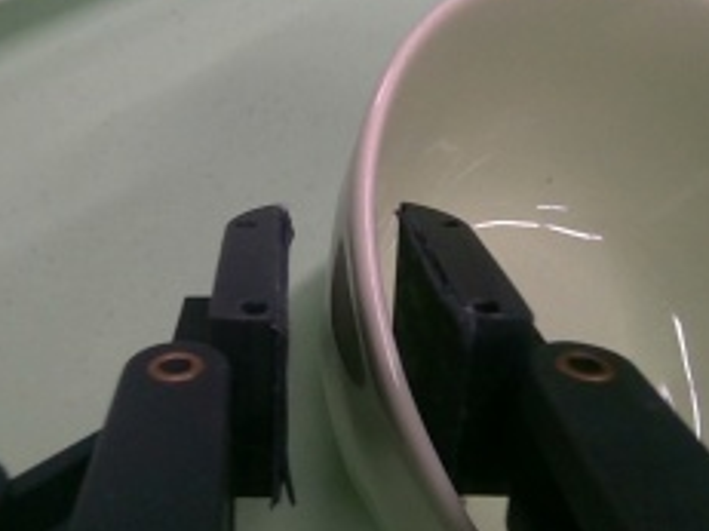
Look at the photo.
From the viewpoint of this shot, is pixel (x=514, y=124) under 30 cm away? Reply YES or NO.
YES
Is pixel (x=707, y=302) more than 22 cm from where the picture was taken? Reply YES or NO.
NO
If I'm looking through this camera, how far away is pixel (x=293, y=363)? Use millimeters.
In camera coordinates, pixel (x=293, y=363) has a depth of 130 mm.
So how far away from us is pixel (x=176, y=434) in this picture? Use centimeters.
Looking through the camera, pixel (x=176, y=434) is about 6.0 cm away.
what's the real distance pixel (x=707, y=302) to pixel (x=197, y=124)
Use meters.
Between pixel (x=707, y=302) and pixel (x=197, y=124), the distance is 0.119 m.
